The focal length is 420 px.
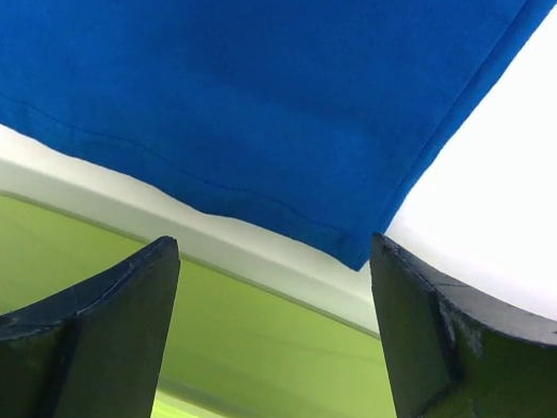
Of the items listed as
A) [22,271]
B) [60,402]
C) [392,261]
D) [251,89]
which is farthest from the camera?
[22,271]

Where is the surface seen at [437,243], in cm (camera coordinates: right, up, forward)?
(6.9, -1.5, 18.4)

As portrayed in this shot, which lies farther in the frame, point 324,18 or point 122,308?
point 324,18

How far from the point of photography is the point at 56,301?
88 mm

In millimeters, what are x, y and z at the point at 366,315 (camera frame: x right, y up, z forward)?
(47, -57, 227)

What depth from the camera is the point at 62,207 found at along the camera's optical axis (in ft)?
0.733

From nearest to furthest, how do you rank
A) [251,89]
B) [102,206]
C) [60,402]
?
[60,402] < [251,89] < [102,206]

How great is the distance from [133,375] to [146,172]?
0.355ft

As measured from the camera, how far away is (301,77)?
145 mm

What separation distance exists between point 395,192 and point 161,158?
101mm

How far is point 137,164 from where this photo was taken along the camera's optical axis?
0.622 feet

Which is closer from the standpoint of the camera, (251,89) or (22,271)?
(251,89)

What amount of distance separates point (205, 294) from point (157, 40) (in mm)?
120

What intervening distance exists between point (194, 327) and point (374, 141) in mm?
112

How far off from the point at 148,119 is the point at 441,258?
141mm

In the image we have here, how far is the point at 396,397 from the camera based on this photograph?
4.70 inches

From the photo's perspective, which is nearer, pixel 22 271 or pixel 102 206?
pixel 22 271

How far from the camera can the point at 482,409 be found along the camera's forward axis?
0.229 feet

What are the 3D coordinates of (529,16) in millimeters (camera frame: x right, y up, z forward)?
(71, 55, 117)

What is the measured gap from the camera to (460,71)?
13.2cm

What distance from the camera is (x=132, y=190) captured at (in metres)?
0.204

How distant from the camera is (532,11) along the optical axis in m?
0.116

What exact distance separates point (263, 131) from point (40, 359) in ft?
0.384
